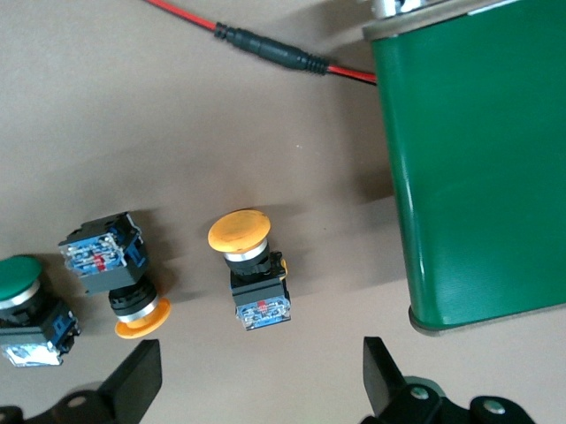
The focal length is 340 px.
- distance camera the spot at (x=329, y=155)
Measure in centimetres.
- 21.0 centimeters
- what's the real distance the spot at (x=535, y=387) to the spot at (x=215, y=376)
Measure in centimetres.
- 30.8 centimeters
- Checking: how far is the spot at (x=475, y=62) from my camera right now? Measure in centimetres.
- 12.4 centimeters
